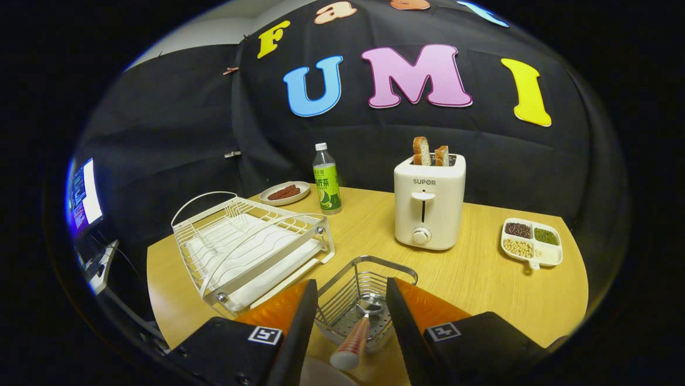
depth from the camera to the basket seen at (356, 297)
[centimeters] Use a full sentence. The estimated depth of the basket seen at (356, 297) from the camera is 21.0 centimeters.
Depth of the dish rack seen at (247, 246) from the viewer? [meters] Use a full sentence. Looking through the camera, the dish rack seen at (247, 246) is about 0.390 meters away.
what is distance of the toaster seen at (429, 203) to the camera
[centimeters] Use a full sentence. From the lens, the toaster seen at (429, 203) is about 27.6 centimeters away.
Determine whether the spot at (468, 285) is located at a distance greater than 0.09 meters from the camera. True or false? true
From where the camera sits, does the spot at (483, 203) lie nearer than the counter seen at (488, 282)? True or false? false
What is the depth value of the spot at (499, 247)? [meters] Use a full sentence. The distance between the lens and the spot at (499, 247) is 0.262 meters.
